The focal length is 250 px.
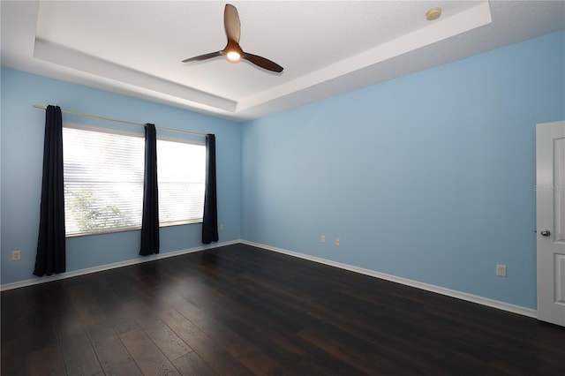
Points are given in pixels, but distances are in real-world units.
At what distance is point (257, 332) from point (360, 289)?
1.52m

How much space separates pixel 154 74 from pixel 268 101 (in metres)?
1.82

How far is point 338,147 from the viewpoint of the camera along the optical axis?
4047 millimetres

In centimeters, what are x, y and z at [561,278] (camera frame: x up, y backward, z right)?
(-84, -229, 259)

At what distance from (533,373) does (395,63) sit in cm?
311

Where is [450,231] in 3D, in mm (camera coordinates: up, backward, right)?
(-526, -2959, 2024)

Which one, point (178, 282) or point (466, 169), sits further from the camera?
point (178, 282)

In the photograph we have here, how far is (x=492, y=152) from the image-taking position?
2707 mm

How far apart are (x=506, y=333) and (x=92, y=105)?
569cm

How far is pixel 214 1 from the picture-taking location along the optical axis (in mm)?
2234

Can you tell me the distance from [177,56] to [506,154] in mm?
4029

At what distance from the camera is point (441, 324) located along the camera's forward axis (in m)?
2.34

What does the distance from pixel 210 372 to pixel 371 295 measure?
6.62 ft

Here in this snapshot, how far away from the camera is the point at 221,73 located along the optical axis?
12.1 feet

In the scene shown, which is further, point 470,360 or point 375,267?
point 375,267

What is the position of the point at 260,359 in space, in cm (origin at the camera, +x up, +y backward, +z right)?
(-131, -187, -16)

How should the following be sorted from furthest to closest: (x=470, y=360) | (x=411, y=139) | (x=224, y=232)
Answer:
1. (x=224, y=232)
2. (x=411, y=139)
3. (x=470, y=360)

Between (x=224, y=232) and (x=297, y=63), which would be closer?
(x=297, y=63)

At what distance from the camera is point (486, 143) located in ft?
8.99

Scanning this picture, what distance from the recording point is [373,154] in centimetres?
363

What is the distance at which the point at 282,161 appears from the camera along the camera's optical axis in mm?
4980

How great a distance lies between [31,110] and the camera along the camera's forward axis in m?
3.24

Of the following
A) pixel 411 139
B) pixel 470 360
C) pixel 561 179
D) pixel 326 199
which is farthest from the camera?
pixel 326 199
